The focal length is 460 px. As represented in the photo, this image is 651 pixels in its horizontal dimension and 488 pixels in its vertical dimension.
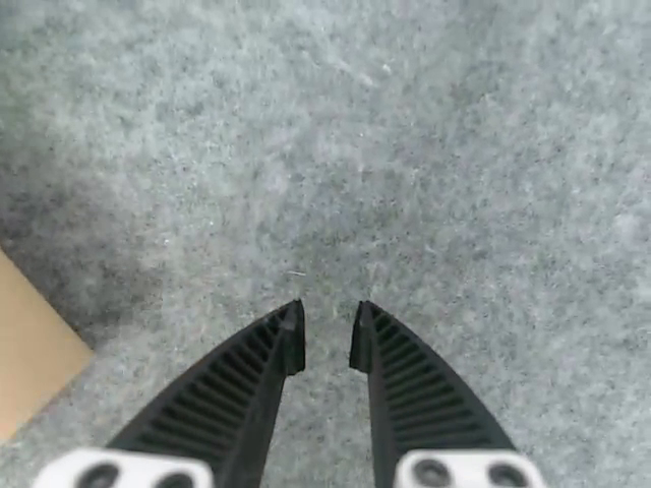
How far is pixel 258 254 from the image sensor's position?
149 mm

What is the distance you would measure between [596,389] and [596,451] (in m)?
0.021

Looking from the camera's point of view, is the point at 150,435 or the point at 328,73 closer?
the point at 150,435

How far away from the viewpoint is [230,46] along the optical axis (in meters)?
0.148

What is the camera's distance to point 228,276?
0.486 feet

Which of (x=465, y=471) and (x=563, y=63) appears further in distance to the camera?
(x=563, y=63)

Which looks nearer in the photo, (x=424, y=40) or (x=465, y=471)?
(x=465, y=471)

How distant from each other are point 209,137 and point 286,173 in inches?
1.07

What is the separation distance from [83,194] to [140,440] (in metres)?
0.093

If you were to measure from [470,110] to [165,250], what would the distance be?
10.9 cm

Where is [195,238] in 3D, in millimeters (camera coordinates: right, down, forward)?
(-40, 0, 148)

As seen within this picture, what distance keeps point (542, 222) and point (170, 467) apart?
134mm

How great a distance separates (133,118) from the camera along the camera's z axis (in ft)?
0.483

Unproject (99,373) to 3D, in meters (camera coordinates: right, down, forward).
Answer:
(-0.070, 0.042, 0.146)

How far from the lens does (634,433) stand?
0.511 ft

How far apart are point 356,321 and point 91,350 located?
0.084 metres

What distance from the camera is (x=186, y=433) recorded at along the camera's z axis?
0.083m

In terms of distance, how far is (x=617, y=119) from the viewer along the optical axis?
155mm

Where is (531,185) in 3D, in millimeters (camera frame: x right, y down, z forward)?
(70, -18, 154)

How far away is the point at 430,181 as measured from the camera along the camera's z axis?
0.152 metres

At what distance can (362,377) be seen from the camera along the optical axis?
0.494 feet
